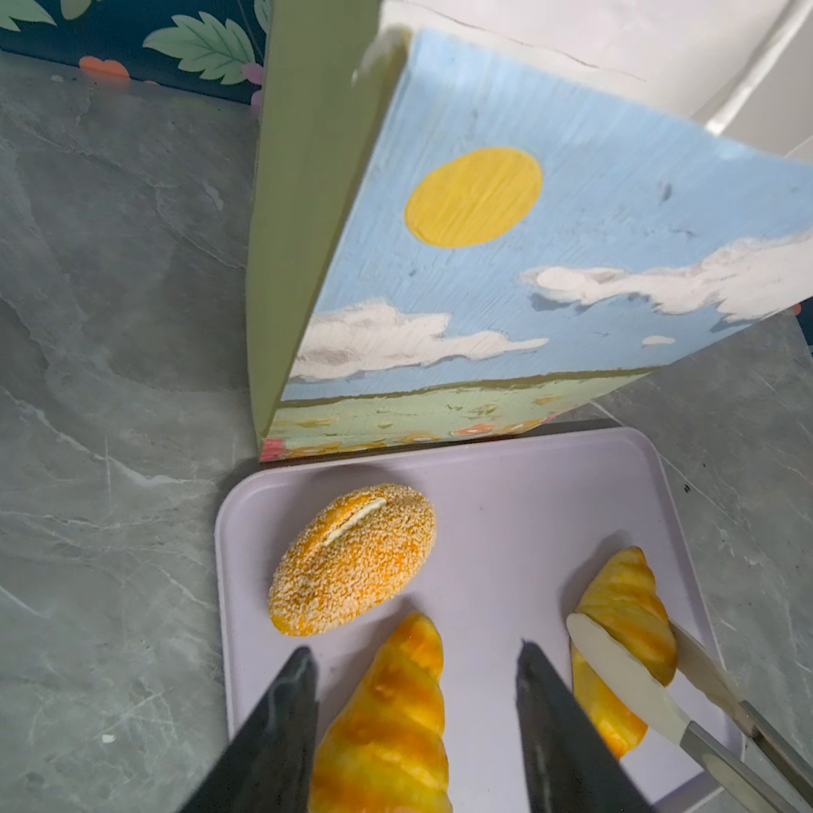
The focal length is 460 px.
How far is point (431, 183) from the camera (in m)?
0.087
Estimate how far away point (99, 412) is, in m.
0.272
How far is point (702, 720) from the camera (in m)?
0.369
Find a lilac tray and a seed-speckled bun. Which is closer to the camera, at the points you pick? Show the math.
Lilac tray: pixel (543, 503), depth ≈ 37.2 cm
Seed-speckled bun: pixel (358, 554), depth ≈ 25.3 cm
Compare the depths: 25.3 < 37.2
Answer: seed-speckled bun
